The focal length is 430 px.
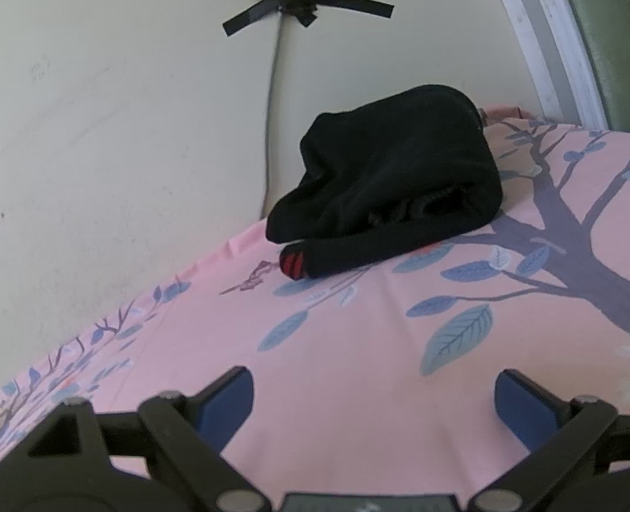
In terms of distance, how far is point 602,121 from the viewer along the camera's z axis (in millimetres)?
417

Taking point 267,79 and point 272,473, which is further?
point 267,79

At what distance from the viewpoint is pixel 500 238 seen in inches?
9.86

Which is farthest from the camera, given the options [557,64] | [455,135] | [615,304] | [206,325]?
[557,64]

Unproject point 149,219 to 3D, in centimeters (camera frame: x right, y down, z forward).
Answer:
(-20.7, -4.5, 52.1)

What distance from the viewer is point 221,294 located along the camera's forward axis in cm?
43.9

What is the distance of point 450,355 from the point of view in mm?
185

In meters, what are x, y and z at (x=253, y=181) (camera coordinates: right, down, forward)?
(-0.074, -0.088, 0.521)

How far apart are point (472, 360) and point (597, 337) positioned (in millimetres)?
54

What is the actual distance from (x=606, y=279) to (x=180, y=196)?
0.47 metres

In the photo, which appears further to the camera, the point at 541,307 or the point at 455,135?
the point at 455,135

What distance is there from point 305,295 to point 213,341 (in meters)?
0.08

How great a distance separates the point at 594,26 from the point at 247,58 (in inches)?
15.47

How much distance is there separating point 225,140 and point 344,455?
0.42 metres

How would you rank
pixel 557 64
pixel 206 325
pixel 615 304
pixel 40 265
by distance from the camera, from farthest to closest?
1. pixel 40 265
2. pixel 557 64
3. pixel 206 325
4. pixel 615 304

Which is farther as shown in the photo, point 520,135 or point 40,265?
point 40,265

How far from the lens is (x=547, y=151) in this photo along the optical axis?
33.9 centimetres

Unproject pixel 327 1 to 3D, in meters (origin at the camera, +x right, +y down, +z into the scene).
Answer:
(0.006, -0.298, 0.455)

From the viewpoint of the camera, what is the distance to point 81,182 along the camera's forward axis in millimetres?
495

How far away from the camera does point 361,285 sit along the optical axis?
0.951 feet

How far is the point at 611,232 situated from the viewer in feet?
0.64

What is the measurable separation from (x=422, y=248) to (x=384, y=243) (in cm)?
2.7

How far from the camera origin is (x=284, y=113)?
19.60 inches
